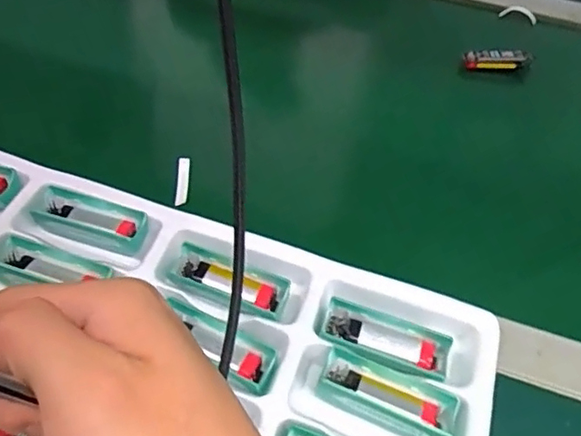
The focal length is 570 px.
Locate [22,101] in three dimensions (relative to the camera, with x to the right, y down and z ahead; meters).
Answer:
(-0.301, -0.130, 0.620)

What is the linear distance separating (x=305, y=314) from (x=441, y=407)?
0.096m

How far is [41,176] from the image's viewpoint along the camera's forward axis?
422 millimetres

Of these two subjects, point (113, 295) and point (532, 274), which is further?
point (532, 274)

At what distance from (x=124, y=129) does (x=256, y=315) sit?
0.381 metres

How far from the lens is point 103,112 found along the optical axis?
0.641 meters

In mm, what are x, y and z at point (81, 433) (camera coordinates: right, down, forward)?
(-56, 57, 153)

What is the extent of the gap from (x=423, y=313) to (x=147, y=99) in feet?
1.318

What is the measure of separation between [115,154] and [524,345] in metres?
0.506

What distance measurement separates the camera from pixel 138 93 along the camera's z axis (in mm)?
624

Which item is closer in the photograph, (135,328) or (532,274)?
(135,328)

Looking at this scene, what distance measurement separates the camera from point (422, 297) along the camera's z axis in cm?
39.3

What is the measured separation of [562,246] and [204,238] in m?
0.745

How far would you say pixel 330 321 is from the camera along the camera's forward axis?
1.252 feet

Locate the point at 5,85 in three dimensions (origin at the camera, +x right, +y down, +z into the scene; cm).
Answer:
(-31.0, -14.4, 60.1)

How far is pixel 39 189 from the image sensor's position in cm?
41.4

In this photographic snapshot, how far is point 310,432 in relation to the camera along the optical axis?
1.089ft

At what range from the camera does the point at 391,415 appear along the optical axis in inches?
13.47

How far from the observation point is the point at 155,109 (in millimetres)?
649

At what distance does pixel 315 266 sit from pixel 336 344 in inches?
2.24
